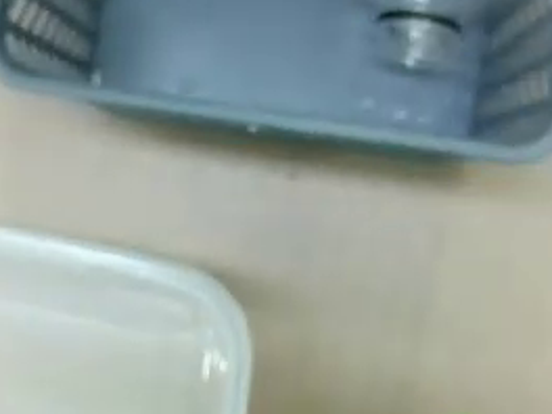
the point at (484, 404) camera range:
38.9 cm
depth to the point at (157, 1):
39.8 cm
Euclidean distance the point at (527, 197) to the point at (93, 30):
24.7 cm
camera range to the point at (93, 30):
38.7 cm
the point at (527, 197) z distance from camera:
39.4 cm
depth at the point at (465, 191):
39.4 cm
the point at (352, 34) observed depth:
39.5 cm
